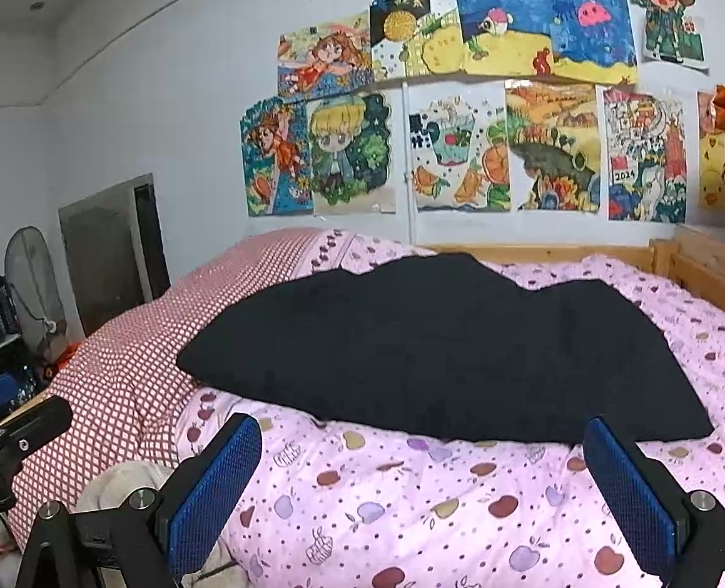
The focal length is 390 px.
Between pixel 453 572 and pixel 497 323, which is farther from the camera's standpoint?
pixel 497 323

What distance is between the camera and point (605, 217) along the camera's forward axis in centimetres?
88.6

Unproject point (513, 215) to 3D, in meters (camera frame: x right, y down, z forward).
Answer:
(0.400, -0.216, 0.971)

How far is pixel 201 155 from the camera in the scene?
122.2 centimetres

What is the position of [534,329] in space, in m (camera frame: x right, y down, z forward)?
(0.161, 0.033, 0.338)

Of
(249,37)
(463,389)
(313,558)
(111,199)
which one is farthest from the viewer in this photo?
(111,199)

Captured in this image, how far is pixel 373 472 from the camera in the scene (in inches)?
10.16

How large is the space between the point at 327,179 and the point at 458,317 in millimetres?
854

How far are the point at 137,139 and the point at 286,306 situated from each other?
135.7 cm

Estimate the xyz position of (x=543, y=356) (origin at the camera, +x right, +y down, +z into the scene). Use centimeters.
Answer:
(15.2, 5.3, 29.9)

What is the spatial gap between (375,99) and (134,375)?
0.92 meters

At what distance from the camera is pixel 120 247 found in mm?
1405

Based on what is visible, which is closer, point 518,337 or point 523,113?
point 518,337

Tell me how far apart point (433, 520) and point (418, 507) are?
18 mm

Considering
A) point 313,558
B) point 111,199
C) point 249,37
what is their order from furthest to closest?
1. point 111,199
2. point 249,37
3. point 313,558

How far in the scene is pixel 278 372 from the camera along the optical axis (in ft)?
1.17

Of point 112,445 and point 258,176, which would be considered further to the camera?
point 258,176

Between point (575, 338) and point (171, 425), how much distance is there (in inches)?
16.37

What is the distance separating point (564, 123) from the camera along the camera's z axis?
0.85m

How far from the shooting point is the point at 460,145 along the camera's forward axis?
959 mm

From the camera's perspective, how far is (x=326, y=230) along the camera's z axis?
2.734 ft

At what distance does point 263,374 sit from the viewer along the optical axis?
1.184 ft

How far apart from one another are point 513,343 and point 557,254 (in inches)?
27.78
